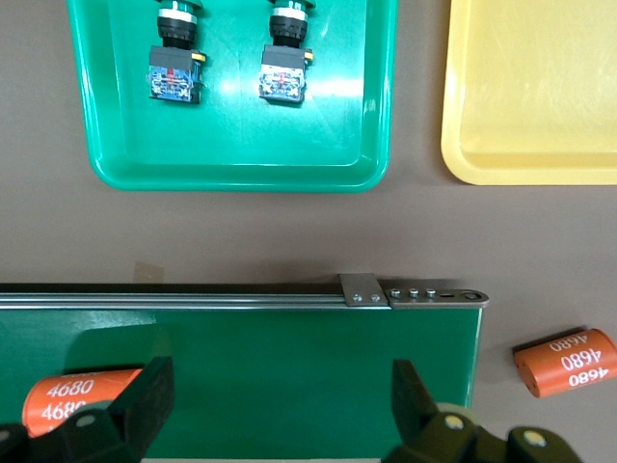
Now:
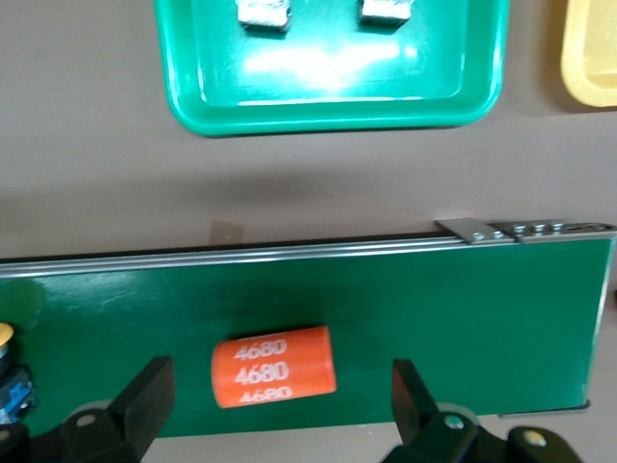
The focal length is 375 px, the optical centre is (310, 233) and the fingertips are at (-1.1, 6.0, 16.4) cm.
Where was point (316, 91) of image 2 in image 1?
[227, 155]
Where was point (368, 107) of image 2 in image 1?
[273, 173]
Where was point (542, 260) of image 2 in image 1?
[414, 325]
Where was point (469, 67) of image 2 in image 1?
[364, 140]
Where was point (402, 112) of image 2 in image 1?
[303, 179]
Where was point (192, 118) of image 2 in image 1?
[112, 176]
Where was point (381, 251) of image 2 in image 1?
[267, 306]
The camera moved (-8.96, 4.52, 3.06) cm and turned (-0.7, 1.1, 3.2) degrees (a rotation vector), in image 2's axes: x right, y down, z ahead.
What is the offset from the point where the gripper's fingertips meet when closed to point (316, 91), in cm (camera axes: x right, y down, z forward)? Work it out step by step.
In image 1: (227, 155)
Lens distortion: small
Without the rotation = (227, 155) rotated by (0.7, -1.1, -3.2) degrees = (215, 155)
Disparity in x = 215 - 316 = -101 px
Pixels from centre = 215 - 310 = -95 px
Depth = (focal length · move right - pixels from centre · move ahead) / disparity = (375 · (-8.96) - (-95) · 3.06) / (-101) = (-3360 - (-290.7)) / (-101) = -3069.3 / (-101) = 30.4 cm
Right of the camera = (x - centre x) · depth / focal length = (316 - 310) · 30.4 / 375 = 0.5 cm
Down from the camera = (y - centre y) · depth / focal length = (91 - 233) · 30.4 / 375 = -11.5 cm
From the fingertips = (right, down, depth) - fingertips = (0.5, -11.5, 30.4) - (-1.1, 6.0, 16.4) = (1.6, -17.5, 14.0) cm
Between the fingers? no
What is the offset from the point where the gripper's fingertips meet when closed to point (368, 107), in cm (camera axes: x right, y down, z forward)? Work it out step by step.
In image 1: (273, 173)
Lens distortion: small
Without the rotation = (273, 173) rotated by (0.7, -1.1, -3.2) degrees = (262, 171)
Disparity in x = 262 - 368 = -106 px
Pixels from centre = 262 - 310 = -48 px
Depth = (focal length · move right - pixels from centre · move ahead) / disparity = (375 · (-8.96) - (-48) · 3.06) / (-106) = (-3360 - (-146.88)) / (-106) = -3213.12 / (-106) = 30.3 cm
Right of the camera = (x - centre x) · depth / focal length = (368 - 310) · 30.3 / 375 = 4.7 cm
Down from the camera = (y - centre y) · depth / focal length = (107 - 233) · 30.3 / 375 = -10.2 cm
From the fingertips = (right, down, depth) - fingertips = (4.7, -10.2, 30.3) - (-1.1, 6.0, 16.4) = (5.8, -16.2, 13.9) cm
Between the fingers? no
